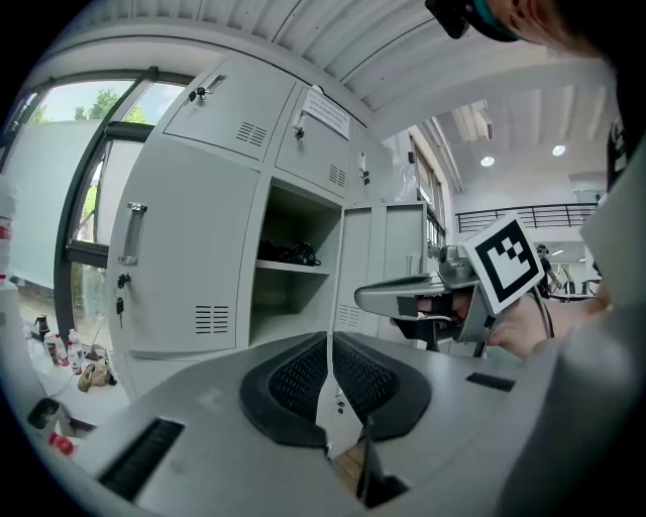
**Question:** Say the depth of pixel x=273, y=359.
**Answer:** I'd estimate 7 centimetres.

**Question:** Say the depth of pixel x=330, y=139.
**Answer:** I'd estimate 46 centimetres.

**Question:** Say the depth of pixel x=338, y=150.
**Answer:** I'd estimate 48 centimetres.

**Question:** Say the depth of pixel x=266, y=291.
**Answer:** I'd estimate 71 centimetres.

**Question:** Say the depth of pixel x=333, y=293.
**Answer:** I'd estimate 46 centimetres.

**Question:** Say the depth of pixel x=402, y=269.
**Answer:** I'd estimate 38 centimetres.

